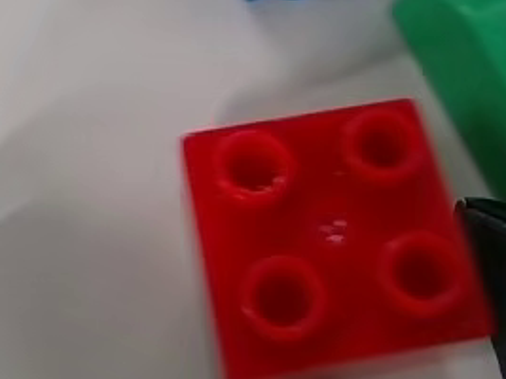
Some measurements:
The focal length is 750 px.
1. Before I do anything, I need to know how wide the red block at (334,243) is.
~3.1 centimeters
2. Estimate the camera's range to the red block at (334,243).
~9.0 centimeters
